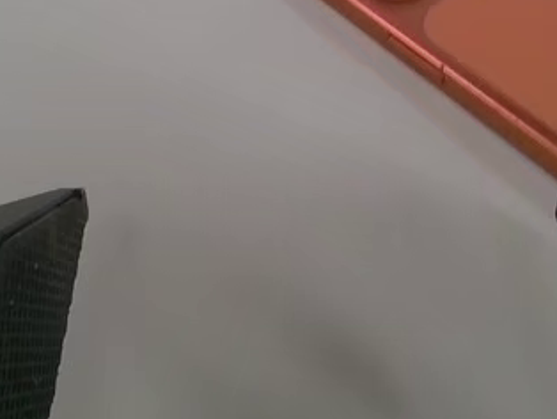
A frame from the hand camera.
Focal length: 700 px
farther from lens, the point at [22, 405] or the point at [506, 96]:
The point at [506, 96]
z offset the point at [522, 174] from the point at [71, 219]:
5 cm
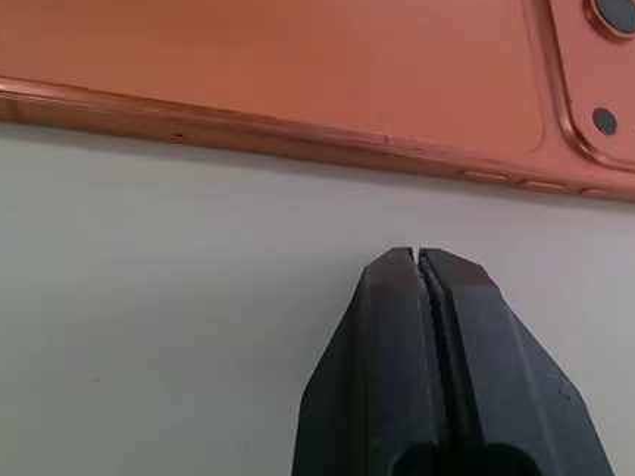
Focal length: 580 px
farther from lens, the point at [613, 12] or the point at [84, 323]:
The point at [613, 12]
